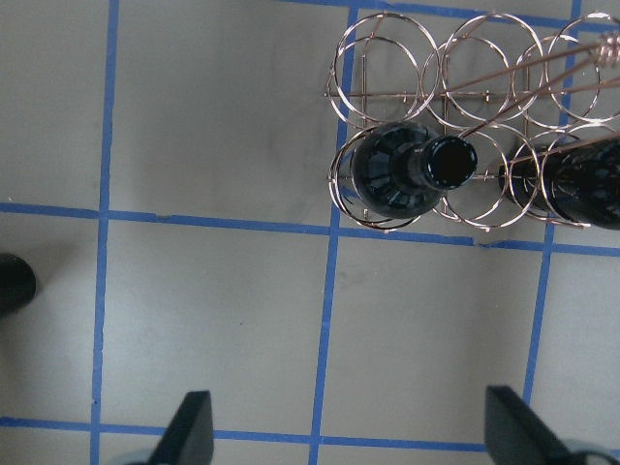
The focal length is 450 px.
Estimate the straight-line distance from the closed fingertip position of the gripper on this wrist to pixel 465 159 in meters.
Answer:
0.134

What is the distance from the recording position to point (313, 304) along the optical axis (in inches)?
19.31

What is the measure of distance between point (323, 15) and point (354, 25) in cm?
3.5

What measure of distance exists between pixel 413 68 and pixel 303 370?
1.139 feet

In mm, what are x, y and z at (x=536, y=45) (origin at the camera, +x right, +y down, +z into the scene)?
(226, -189, 458)

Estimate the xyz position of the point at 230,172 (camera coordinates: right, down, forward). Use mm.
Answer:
(-91, -60, 472)

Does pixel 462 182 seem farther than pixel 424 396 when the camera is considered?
No

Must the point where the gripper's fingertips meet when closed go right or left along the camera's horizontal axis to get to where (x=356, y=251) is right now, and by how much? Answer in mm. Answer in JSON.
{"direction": "right", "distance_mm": 34}

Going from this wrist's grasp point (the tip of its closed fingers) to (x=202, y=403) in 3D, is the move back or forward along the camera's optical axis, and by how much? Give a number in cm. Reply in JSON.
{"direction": "back", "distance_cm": 2.5}

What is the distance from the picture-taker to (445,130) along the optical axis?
0.476 metres

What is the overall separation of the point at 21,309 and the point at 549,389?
1.945 feet

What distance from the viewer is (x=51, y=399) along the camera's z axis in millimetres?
489

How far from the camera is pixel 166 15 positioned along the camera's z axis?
454mm

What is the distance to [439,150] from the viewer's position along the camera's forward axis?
227mm

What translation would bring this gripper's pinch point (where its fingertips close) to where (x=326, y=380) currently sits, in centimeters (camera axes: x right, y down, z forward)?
(0.1, 10.8, 34.0)

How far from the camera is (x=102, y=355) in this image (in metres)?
0.486

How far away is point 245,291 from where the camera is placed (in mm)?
486

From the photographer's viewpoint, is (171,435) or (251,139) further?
(251,139)

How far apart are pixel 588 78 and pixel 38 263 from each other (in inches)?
24.44

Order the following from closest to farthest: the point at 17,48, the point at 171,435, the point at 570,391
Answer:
the point at 171,435
the point at 17,48
the point at 570,391

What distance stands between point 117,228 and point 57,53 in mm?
186

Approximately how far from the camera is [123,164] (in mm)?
467

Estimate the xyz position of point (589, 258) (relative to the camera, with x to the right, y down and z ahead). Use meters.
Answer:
(0.305, 0.032, 0.498)

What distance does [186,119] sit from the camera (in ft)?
1.525

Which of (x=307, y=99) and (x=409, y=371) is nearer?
(x=307, y=99)

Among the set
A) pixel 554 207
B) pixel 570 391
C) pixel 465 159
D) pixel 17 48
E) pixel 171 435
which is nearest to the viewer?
pixel 171 435

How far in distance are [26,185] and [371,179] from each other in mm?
374
